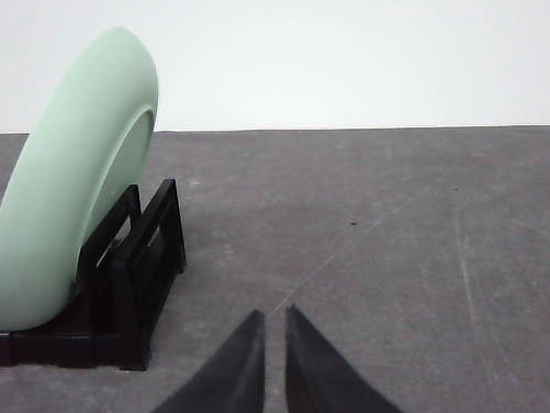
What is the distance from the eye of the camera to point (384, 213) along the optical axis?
49.0 centimetres

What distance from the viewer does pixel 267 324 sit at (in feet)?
1.13

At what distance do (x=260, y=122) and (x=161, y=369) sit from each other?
0.49 metres

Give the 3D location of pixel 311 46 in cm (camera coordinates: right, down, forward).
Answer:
(5.0, -22.2, 69.2)

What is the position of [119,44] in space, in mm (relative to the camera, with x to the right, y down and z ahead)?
(-85, -89, 273)

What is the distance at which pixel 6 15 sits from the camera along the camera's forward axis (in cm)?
67.7

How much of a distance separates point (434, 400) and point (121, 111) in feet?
0.78

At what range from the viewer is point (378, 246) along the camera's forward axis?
434 mm

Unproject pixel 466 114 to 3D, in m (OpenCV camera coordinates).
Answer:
(0.280, -0.134, 0.731)

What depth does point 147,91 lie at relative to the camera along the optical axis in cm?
30.3

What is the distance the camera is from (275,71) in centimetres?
70.7

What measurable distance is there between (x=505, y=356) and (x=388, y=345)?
2.83 inches

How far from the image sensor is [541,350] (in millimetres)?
316

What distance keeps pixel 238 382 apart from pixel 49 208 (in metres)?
0.18

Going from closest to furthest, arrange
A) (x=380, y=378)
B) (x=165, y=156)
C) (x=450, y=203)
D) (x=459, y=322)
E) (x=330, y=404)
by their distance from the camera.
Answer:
(x=330, y=404)
(x=380, y=378)
(x=459, y=322)
(x=450, y=203)
(x=165, y=156)

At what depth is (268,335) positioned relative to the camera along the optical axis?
1.096ft

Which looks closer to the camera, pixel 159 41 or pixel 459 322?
pixel 459 322

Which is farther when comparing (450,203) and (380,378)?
(450,203)

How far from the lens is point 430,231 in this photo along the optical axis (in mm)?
456

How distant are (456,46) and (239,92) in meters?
0.31

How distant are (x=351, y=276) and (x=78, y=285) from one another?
0.20 metres

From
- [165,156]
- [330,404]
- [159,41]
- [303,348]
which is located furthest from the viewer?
[159,41]

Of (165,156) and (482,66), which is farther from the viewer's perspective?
(482,66)
